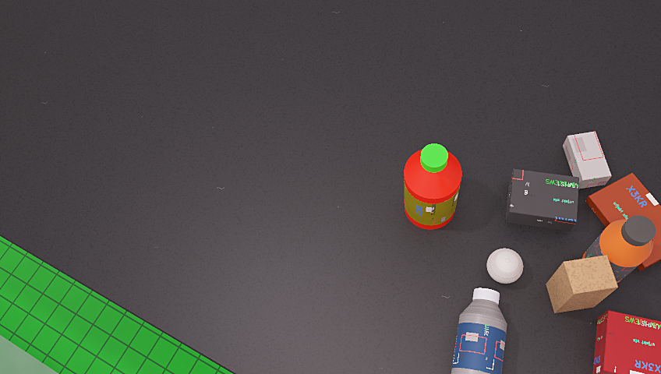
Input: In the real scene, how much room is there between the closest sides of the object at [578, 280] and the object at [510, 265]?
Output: about 3.2 centimeters
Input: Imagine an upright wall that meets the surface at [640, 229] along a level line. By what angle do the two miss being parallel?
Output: about 90°
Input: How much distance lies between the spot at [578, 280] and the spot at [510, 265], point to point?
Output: about 8.6 centimeters
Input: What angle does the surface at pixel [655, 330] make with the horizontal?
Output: about 0°
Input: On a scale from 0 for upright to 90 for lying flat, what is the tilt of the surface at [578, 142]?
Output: about 90°
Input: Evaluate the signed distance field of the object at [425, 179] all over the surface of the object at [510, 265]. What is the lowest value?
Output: about 7.0 centimeters
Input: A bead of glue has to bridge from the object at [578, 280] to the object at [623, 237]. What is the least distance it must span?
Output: about 0.4 centimeters
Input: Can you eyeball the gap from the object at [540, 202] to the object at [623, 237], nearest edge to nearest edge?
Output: about 3.0 centimeters
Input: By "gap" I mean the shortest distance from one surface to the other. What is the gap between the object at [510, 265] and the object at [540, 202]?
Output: about 4.5 centimeters
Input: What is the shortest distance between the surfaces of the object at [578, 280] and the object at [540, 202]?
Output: about 6.1 centimeters
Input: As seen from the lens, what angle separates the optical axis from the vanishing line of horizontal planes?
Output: about 64°
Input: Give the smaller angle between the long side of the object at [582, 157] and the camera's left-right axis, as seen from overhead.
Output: about 83°
